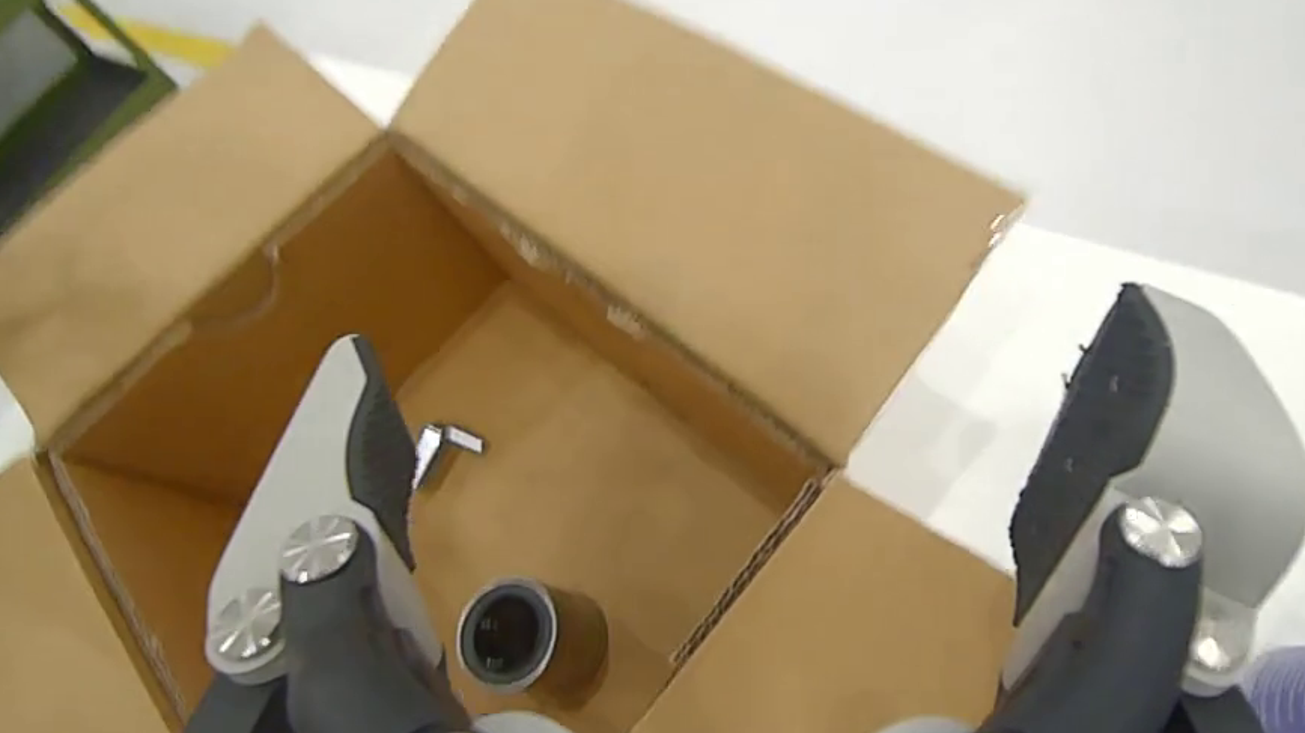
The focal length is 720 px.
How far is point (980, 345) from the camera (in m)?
0.439
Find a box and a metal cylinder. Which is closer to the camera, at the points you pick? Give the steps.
Box: at (613, 247), depth: about 30.6 cm
Metal cylinder: at (526, 634), depth: about 34.7 cm
Compare the depths: 30.6 < 34.7
Answer: box
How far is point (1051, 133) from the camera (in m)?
1.274
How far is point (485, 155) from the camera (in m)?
0.344
